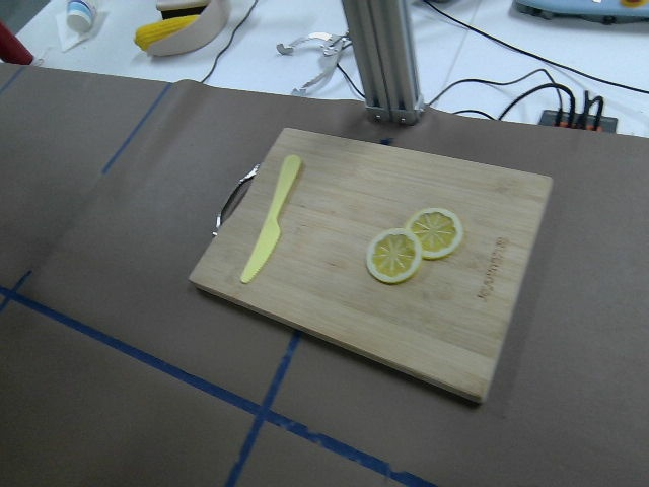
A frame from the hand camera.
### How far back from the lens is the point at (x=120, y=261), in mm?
594

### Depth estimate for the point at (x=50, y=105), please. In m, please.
0.838

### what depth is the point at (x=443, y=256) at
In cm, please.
45.9

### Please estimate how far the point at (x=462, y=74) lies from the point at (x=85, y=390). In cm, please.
70.0

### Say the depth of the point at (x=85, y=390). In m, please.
0.507

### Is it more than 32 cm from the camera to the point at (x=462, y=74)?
Yes

